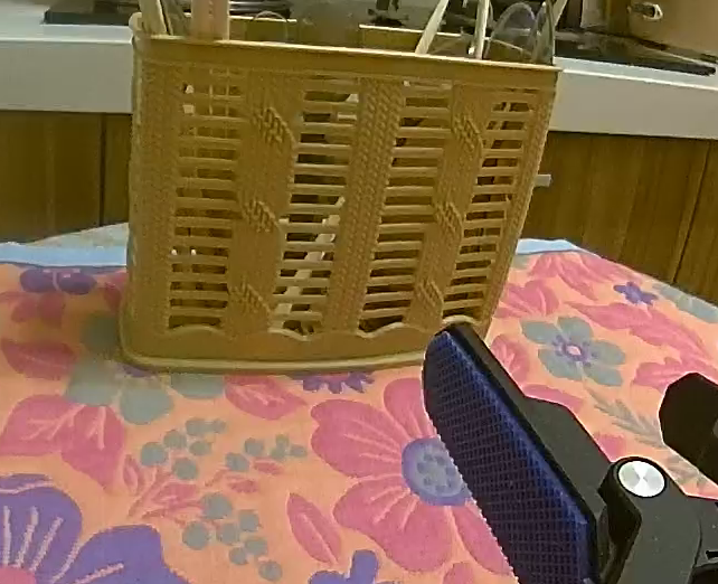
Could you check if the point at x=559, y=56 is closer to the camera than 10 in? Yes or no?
No.
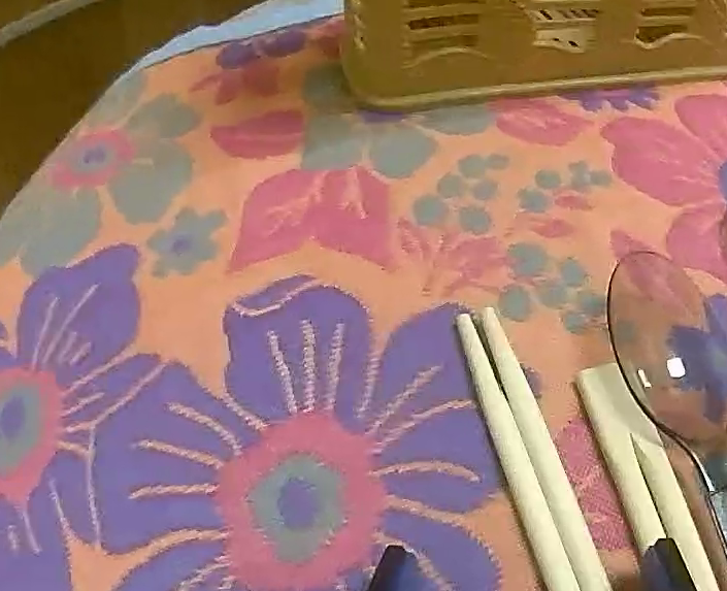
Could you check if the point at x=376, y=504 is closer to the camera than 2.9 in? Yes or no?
No.
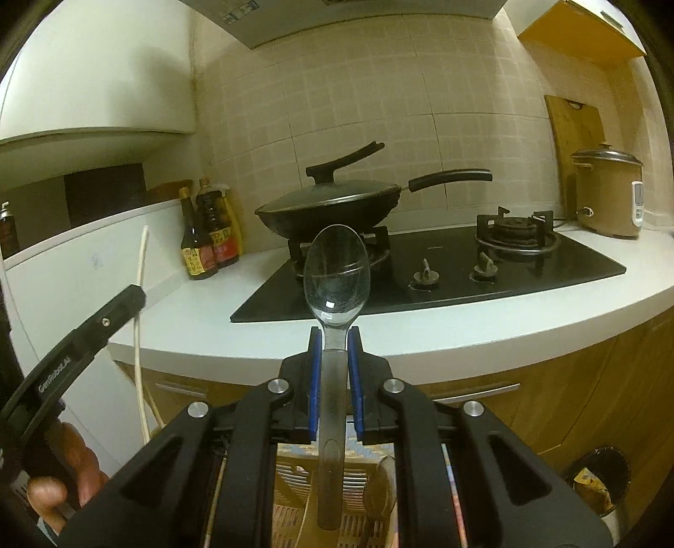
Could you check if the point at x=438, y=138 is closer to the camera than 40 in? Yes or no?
Yes.
